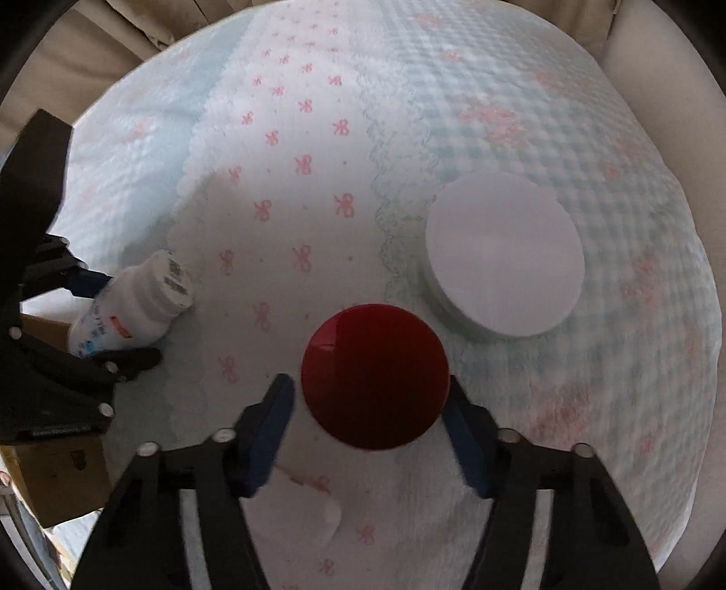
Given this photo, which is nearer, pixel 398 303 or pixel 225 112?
pixel 398 303

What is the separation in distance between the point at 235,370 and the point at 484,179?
15.4 cm

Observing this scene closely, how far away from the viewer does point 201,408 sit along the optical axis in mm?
134

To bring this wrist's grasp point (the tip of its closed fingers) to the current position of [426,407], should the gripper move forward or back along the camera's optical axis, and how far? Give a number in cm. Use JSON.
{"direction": "back", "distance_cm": 3.8}

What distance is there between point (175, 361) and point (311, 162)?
0.493 ft

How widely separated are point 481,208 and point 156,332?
175 millimetres

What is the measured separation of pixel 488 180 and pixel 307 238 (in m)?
0.10

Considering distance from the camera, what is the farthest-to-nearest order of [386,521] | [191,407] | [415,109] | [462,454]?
[415,109]
[191,407]
[386,521]
[462,454]

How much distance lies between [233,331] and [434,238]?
11.4 cm

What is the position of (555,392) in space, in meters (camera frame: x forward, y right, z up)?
(0.119, 0.102, -0.047)

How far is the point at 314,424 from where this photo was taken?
0.13 m

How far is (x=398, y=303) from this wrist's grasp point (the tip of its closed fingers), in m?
0.04

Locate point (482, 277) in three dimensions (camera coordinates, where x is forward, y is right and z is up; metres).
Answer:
(0.097, 0.043, 0.010)

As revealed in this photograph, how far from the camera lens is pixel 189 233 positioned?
0.515 ft

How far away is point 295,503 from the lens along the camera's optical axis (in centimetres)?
11.8

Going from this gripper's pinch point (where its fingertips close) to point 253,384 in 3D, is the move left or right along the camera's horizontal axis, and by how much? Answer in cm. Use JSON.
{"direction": "left", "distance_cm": 6.0}

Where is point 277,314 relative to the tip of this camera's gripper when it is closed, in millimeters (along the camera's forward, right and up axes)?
(12, -48, 31)

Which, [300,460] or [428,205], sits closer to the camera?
[300,460]

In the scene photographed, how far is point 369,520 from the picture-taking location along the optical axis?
114 millimetres

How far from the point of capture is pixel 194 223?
158mm

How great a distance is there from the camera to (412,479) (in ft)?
0.39

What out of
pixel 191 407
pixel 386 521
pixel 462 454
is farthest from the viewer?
pixel 191 407

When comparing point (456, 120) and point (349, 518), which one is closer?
point (349, 518)

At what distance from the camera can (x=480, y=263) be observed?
9.8 cm

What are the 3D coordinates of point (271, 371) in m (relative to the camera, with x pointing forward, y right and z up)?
(0.135, -0.049, -0.034)

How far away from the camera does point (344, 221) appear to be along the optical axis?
14.8 cm
